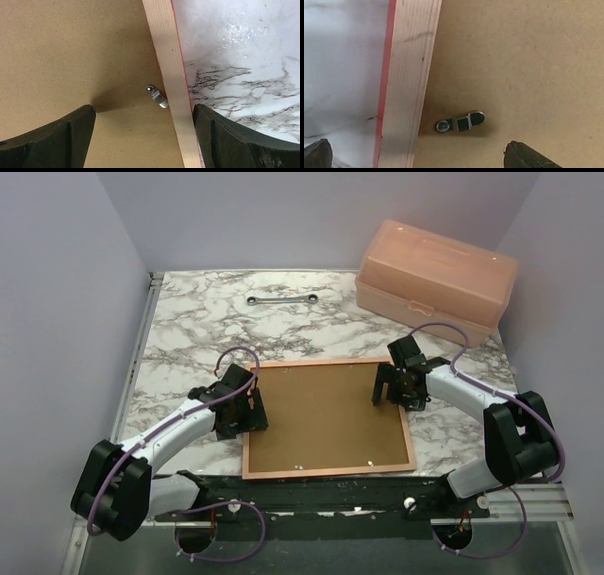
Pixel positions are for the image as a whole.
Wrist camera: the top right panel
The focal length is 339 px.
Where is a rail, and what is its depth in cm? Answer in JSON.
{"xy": [414, 70], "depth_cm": 13.4}
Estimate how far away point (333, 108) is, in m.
0.149
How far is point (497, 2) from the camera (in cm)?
13.5
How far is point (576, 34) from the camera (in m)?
0.150
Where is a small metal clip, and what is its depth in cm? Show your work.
Location: (460, 124)
Endpoints: (436, 130), (484, 117)
Apparent size = √((484 - 436)² + (130 - 117)²) = 50 px
Real size ≈ 2.4 cm
Distance = focal length · real size / apparent size = 339 · 2.4 / 50 = 16.3 cm
